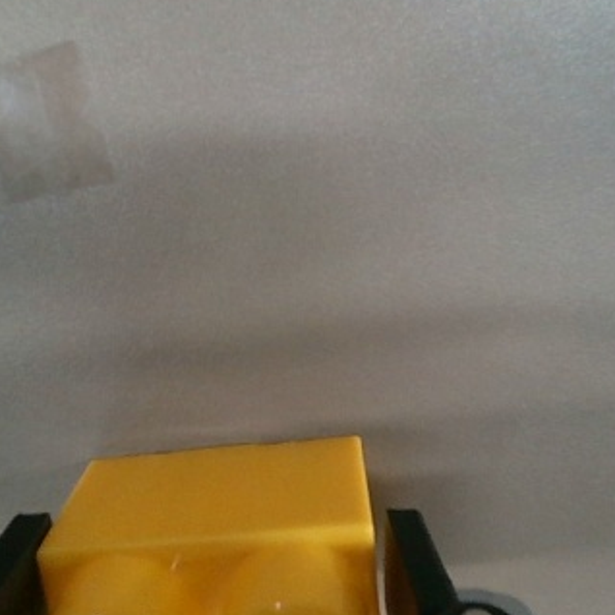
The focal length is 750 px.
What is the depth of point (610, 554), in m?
0.170
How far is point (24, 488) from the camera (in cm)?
17.3
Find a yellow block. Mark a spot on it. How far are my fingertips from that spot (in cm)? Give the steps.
Where the fingertips would meet: pixel (220, 541), depth: about 16.4 cm
Yellow block: pixel (198, 563), depth: about 13.3 cm
Ahead = object depth - fingertip depth = 13.3 - 16.4 = -3.1 cm
Right of the fingertips: about -0.2 cm
Down from the fingertips: about -0.8 cm
Straight-line distance = sqrt(ahead^2 + right^2 + down^2) = sqrt((-3.1)^2 + (-0.2)^2 + (-0.8)^2) = 3.2 cm
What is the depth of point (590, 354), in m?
0.161
